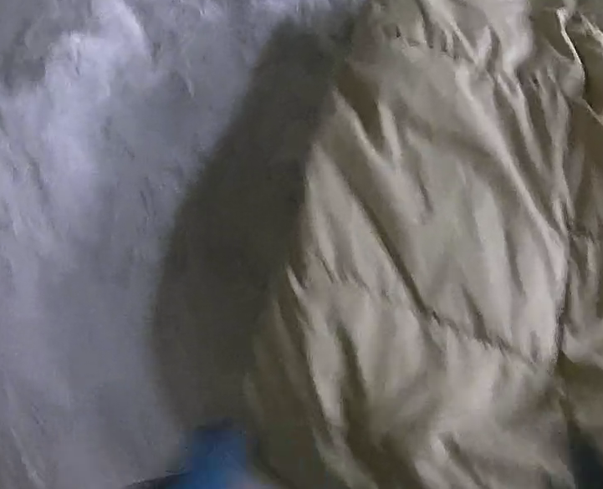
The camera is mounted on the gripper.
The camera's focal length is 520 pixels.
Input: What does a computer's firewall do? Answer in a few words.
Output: Blocks unwanted network traffic
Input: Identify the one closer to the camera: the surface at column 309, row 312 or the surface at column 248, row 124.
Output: the surface at column 309, row 312
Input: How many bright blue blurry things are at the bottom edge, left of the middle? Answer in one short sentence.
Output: There is one bright blue blurry thing there.
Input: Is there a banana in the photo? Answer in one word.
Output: No
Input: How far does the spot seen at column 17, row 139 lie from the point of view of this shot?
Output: 26.5 centimeters
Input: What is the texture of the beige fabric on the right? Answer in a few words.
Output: Wrinkled and puckered, with stitched seams
